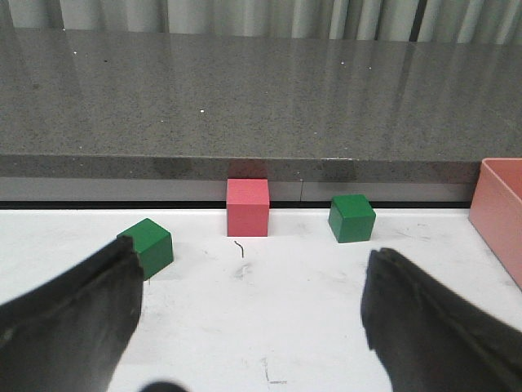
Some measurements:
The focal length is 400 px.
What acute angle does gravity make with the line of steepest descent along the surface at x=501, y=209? 4 degrees
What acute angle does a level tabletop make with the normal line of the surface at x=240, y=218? 1 degree
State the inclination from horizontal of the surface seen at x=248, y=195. 1 degree
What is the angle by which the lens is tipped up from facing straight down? 53 degrees
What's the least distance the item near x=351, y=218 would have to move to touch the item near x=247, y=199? 9.2 cm
